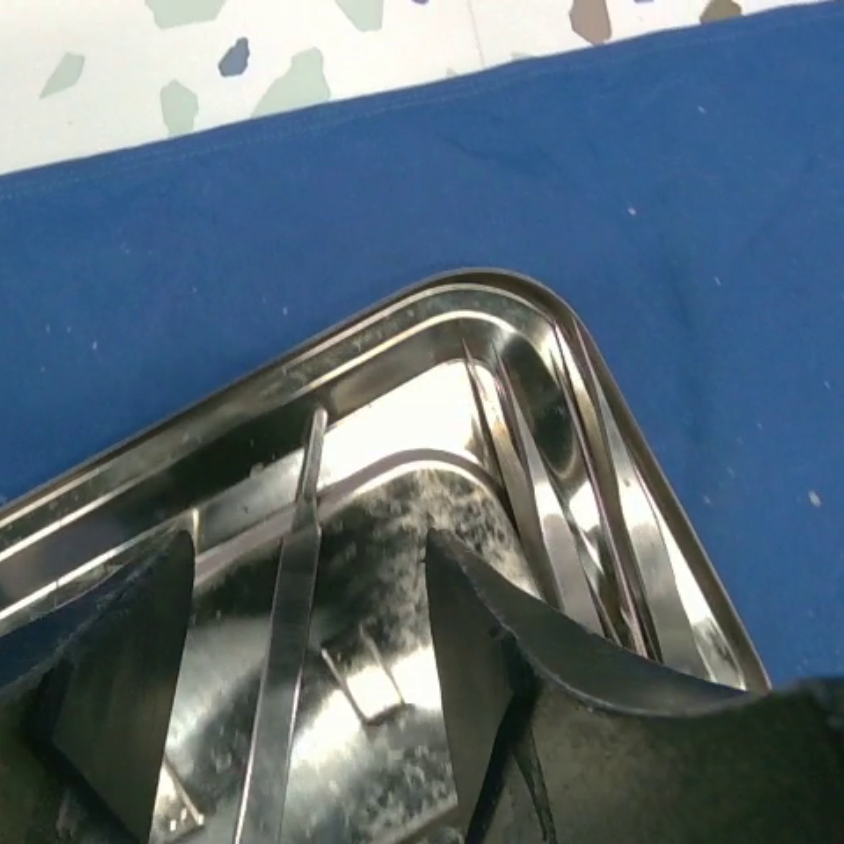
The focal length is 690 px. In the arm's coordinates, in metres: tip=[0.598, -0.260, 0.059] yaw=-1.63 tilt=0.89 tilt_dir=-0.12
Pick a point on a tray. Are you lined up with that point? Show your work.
Tray: pixel (217, 422)
Where the gripper would land if it went straight down: (307, 527)
Error right in the picture ≈ -0.024 m
Error up in the picture ≈ 0.027 m
Picture right, in the arm's axes = (cos(yaw), sin(yaw)) = (cos(-1.63), sin(-1.63)) = (-0.059, -0.998)
Picture up, in the arm's axes = (-sin(yaw), cos(yaw)) = (0.998, -0.059)
Move = error right * picture right + error up * picture up = -0.024 * (-0.059, -0.998) + 0.027 * (0.998, -0.059) = (0.028, 0.022) m
Target = tip + move = (0.598, -0.260) + (0.028, 0.022) = (0.626, -0.238) m
Distance to move = sqrt(0.028^2 + 0.022^2) = 0.036 m
Lined up (within 0.02 m)? 0.036 >= 0.02, so no
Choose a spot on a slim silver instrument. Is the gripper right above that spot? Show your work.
Slim silver instrument: pixel (298, 563)
Where the gripper would land if it went straight down: (307, 527)
Error right in the picture ≈ -0.002 m
Error up in the picture ≈ -0.009 m
Picture right, in the arm's axes = (cos(yaw), sin(yaw)) = (cos(-1.63), sin(-1.63)) = (-0.059, -0.998)
Picture up, in the arm's axes = (-sin(yaw), cos(yaw)) = (0.998, -0.059)
Move = error right * picture right + error up * picture up = -0.002 * (-0.059, -0.998) + (-0.009) * (0.998, -0.059) = (-0.009, 0.003) m
Target = tip + move = (0.598, -0.260) + (-0.009, 0.003) = (0.589, -0.257) m
Distance to move = sqrt((-0.009)^2 + 0.003^2) = 0.009 m
Lined up (within 0.02 m)? 0.009 < 0.02, so yes
